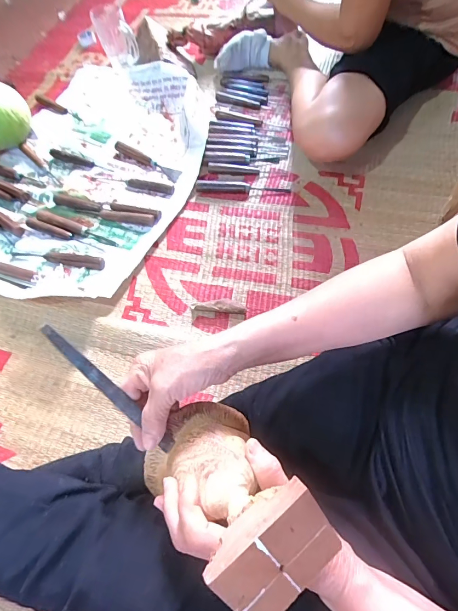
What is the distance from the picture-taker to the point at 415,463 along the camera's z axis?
1.014 feet

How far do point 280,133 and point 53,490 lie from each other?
0.751 m

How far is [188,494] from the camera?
0.269 m

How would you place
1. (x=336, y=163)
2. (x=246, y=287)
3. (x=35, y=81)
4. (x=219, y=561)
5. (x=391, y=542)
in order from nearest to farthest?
(x=219, y=561) < (x=391, y=542) < (x=246, y=287) < (x=336, y=163) < (x=35, y=81)

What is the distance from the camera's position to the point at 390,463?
1.077 feet

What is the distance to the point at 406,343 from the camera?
1.265 ft

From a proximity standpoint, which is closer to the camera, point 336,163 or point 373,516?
point 373,516

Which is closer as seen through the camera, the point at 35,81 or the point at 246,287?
the point at 246,287

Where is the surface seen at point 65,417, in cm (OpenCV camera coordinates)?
(-25.0, 17.1, 53.6)

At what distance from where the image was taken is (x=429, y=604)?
26.7 cm

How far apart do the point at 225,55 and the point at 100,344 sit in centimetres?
69.1

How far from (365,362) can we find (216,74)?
77.6cm

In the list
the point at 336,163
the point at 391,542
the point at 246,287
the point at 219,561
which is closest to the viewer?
the point at 219,561

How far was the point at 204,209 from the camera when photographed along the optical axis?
68.6 centimetres

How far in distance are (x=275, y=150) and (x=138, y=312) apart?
44.4 centimetres

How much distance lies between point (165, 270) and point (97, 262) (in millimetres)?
121

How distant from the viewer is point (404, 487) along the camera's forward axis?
31.3cm

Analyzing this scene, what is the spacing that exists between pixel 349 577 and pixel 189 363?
0.203m

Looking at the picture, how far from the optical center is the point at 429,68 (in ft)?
2.414

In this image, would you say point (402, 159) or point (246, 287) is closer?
point (246, 287)

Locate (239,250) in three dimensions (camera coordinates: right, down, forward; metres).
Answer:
(0.020, -0.100, 0.642)

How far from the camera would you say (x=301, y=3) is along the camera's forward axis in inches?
27.50

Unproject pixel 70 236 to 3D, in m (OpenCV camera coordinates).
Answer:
(-0.300, -0.131, 0.663)
